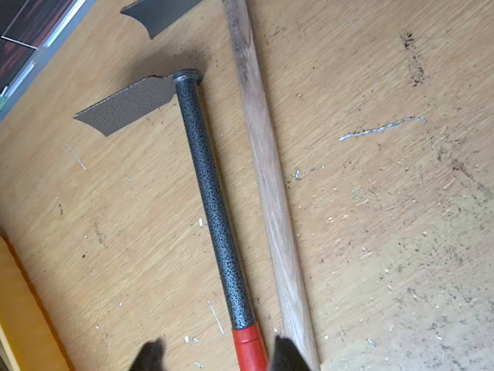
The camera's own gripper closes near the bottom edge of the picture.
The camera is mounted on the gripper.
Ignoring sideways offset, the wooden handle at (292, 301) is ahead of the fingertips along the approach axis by 149 millimetres.
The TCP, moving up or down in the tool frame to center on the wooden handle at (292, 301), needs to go 138 millimetres down.
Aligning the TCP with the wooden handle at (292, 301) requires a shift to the right.
